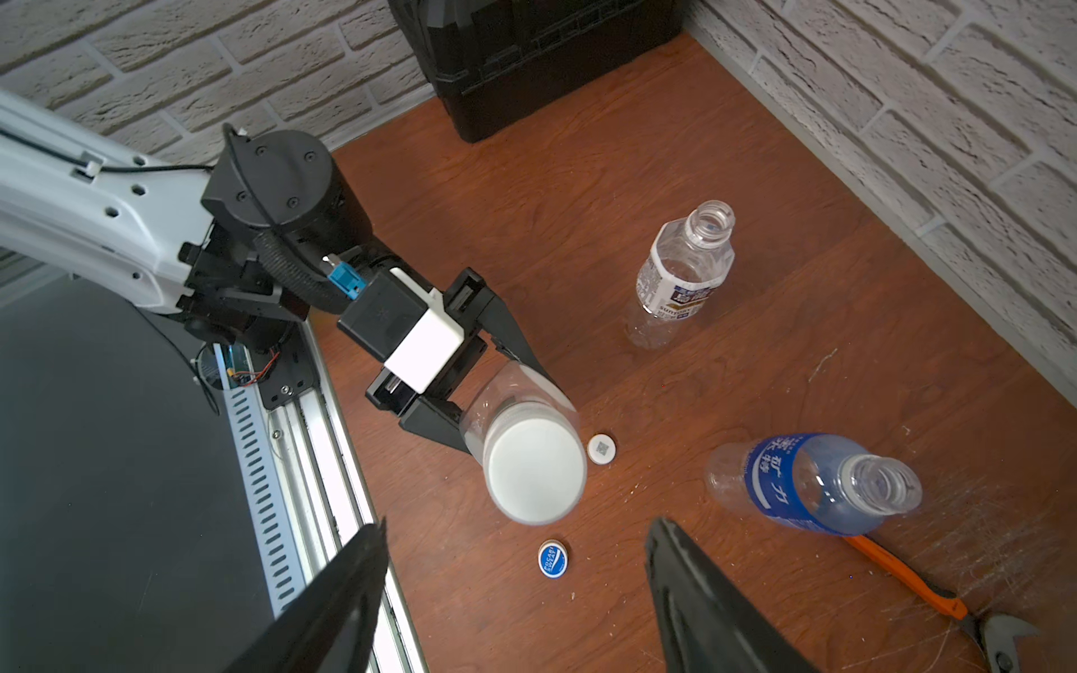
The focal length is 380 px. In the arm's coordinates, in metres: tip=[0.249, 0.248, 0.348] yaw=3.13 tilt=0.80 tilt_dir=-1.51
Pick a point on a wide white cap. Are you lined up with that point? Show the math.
Wide white cap: at (533, 447)
Going straight down, the gripper lands at: (531, 517)
Gap right in the picture ≈ 0.001 m
Gap up in the picture ≈ 0.025 m
Picture right, in the arm's axes = (cos(yaw), sin(yaw)) = (cos(3.13), sin(3.13)) = (-1.000, 0.012)
Picture up, in the arm's axes = (-sin(yaw), cos(yaw)) = (-0.012, -1.000)
Move = gap right × picture right + gap up × picture up = 0.001 × (-1.000, 0.012) + 0.025 × (-0.012, -1.000) = (-0.001, -0.025) m
Goal = tip + move = (0.249, 0.248) + (-0.001, -0.025) = (0.248, 0.223) m
Distance to move = √((-0.001)² + (-0.025)²) = 0.025 m
Lined up (within 0.02 m)? 0.025 ≥ 0.02, so no
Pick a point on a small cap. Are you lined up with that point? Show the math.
Small cap: at (551, 552)
Going straight down, the gripper lands at: (531, 517)
Gap right in the picture ≈ 0.010 m
Gap up in the picture ≈ -0.059 m
Picture right, in the arm's axes = (cos(yaw), sin(yaw)) = (cos(3.13), sin(3.13)) = (-1.000, 0.012)
Picture up, in the arm's axes = (-sin(yaw), cos(yaw)) = (-0.012, -1.000)
Move = gap right × picture right + gap up × picture up = 0.010 × (-1.000, 0.012) + (-0.059) × (-0.012, -1.000) = (-0.009, 0.059) m
Goal = tip + move = (0.249, 0.248) + (-0.009, 0.059) = (0.240, 0.307) m
Distance to move = √((-0.009)² + 0.059²) = 0.060 m
Lined up (within 0.02 m)? 0.060 ≥ 0.02, so no
